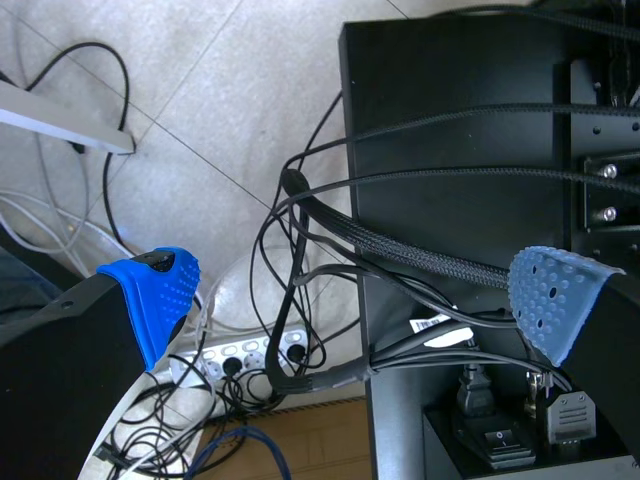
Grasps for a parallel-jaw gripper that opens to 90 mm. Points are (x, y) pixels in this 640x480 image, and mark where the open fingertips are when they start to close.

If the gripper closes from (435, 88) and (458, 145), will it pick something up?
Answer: Yes

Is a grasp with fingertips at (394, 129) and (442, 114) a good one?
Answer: No

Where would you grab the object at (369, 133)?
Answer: [[424, 96], [427, 146]]

